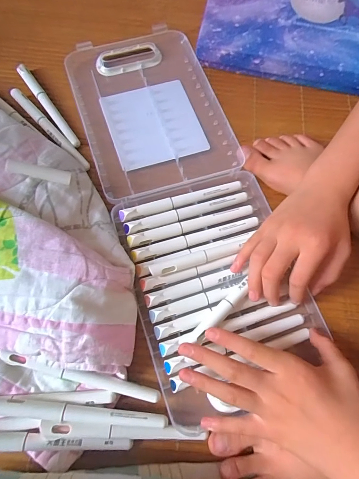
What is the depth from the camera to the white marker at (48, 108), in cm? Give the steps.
Edge pixels: (18, 65), (79, 147)
Physical size parallel to the image plane: about 11.8 cm
Size in pixels = sqrt((79 - 18)^2 + (147 - 65)^2) = 102 px
Focal length: about 300 px
Distance from the camera = focal length * physical size / size in pixels = 300 * 11.8 / 102 = 34.7 cm
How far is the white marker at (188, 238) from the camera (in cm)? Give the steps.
Edge pixels: (132, 256), (258, 222)
Physical size parallel to the image plane: about 12.8 cm
Size in pixels = sqrt((258 - 132)^2 + (256 - 222)^2) = 131 px
Distance from the camera = focal length * physical size / size in pixels = 300 * 12.8 / 131 = 29.3 cm
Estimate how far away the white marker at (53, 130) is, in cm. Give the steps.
Edge pixels: (11, 89), (89, 168)
Physical size parallel to the image plane: about 12.7 cm
Size in pixels = sqrt((89 - 11)^2 + (168 - 89)^2) = 111 px
Distance from the camera = focal length * physical size / size in pixels = 300 * 12.7 / 111 = 34.3 cm
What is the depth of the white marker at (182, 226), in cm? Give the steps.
Edge pixels: (128, 242), (252, 208)
Physical size parallel to the image plane: about 13.0 cm
Size in pixels = sqrt((252 - 128)^2 + (242 - 208)^2) = 129 px
Distance from the camera = focal length * physical size / size in pixels = 300 * 13.0 / 129 = 30.2 cm
